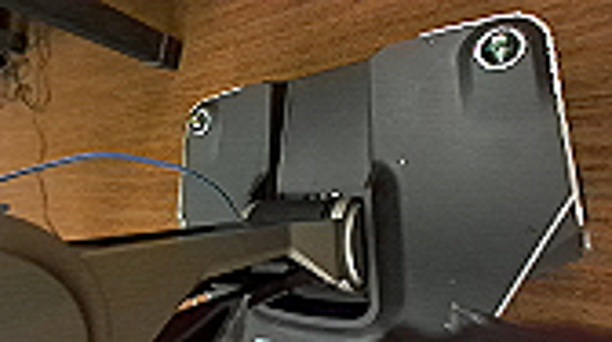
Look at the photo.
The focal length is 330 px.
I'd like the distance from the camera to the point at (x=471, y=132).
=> approximately 423 millimeters
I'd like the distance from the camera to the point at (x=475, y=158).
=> approximately 415 millimeters
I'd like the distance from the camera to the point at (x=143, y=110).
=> approximately 1169 millimeters
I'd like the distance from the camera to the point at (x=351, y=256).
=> approximately 389 millimeters
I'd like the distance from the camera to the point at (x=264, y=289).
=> approximately 332 millimeters
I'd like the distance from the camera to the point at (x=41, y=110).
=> approximately 1538 millimeters
